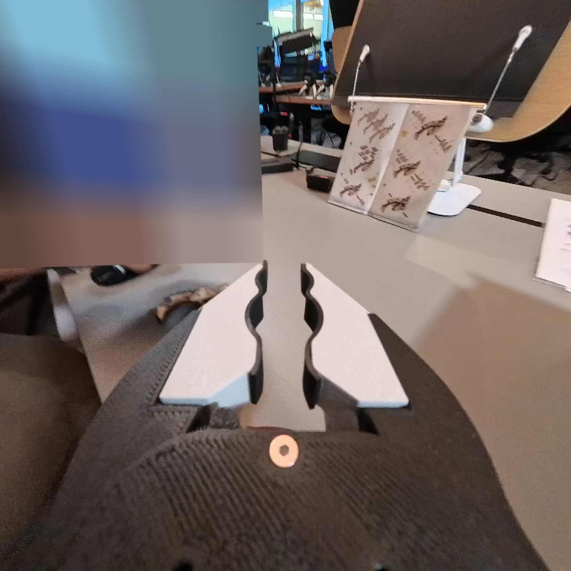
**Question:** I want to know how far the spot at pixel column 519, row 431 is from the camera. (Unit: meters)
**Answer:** 0.175

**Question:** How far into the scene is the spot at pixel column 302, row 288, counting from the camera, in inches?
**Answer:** 5.3

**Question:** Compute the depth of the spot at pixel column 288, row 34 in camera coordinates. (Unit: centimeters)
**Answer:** 174.5

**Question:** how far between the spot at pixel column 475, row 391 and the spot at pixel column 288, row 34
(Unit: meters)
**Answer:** 2.470

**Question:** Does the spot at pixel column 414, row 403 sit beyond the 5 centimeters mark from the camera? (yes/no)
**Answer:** yes

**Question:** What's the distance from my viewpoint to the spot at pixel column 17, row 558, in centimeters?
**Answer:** 12.9

